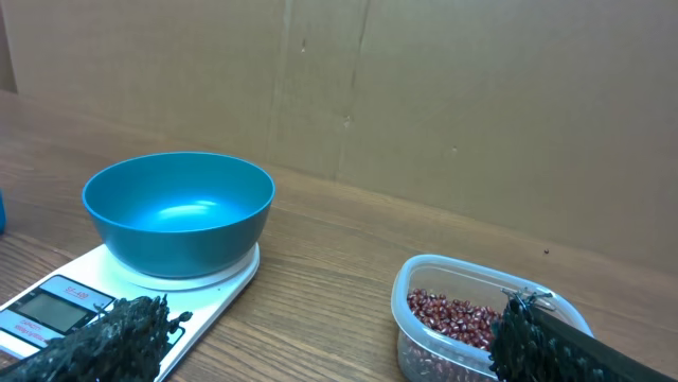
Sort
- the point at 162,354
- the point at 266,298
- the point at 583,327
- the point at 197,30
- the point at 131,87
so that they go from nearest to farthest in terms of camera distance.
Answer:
the point at 162,354, the point at 583,327, the point at 266,298, the point at 197,30, the point at 131,87

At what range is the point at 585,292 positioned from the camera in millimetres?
454

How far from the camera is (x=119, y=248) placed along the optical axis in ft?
0.906

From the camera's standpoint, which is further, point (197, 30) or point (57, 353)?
point (197, 30)

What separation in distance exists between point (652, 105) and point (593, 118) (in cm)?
6.8

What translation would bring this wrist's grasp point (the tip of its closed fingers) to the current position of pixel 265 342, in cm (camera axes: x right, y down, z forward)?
(-6.3, 10.1, 21.0)

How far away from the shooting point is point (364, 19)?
550mm

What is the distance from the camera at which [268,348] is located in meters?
0.300

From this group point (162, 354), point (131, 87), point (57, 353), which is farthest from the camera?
point (131, 87)

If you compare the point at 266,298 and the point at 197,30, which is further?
the point at 197,30

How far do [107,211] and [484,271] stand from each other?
364 millimetres

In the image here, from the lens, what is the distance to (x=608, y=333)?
15.23 inches

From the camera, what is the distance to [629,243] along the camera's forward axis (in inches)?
21.46

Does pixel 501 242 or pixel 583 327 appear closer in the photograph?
pixel 583 327

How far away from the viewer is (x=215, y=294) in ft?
1.036

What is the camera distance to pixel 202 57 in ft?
2.146

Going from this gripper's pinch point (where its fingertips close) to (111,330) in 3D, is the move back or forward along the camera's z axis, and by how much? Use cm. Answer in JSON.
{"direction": "back", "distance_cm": 2.3}

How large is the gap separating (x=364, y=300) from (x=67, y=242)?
337 millimetres

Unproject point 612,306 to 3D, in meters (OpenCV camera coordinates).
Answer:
(0.356, 0.150, 0.437)

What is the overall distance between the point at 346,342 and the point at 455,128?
39.1cm

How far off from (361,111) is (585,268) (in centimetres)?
42.5

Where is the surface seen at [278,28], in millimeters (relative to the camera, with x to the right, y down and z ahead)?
(-101, -280, 595)

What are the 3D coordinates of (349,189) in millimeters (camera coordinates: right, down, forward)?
(24, 0, 630)

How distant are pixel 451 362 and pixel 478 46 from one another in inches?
17.87

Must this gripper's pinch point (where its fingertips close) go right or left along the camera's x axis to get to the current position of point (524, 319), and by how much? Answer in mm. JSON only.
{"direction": "right", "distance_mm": 47}

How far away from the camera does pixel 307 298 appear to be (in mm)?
363

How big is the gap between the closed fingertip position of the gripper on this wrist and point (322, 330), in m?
0.252
